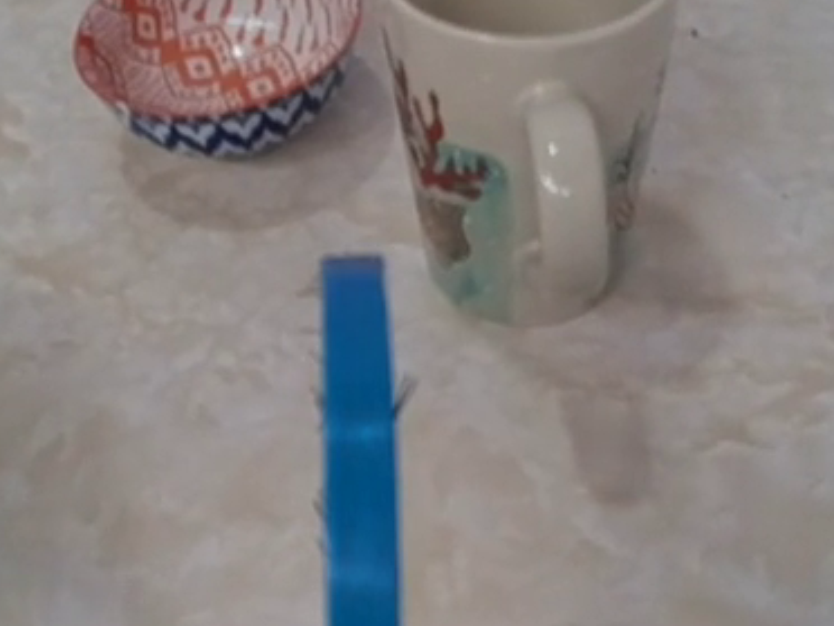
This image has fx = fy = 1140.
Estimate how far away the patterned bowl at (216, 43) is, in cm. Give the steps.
Actual size ≈ 11.3 cm
Opposite edges: (75, 45), (350, 45)
Size in pixels = 350 - 75 = 275 px
Distance from the camera = focal length × actual size / size in pixels = 1140 × 11.3 / 275 = 46.8 cm
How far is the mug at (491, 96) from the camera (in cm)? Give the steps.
Actual size ≈ 8.0 cm
Opposite edges: (395, 96), (658, 96)
Size in pixels = 658 - 395 = 263 px
Distance from the camera = focal length × actual size / size in pixels = 1140 × 8.0 / 263 = 34.7 cm
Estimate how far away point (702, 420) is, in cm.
37.7
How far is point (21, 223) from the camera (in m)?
0.470
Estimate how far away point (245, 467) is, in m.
0.385
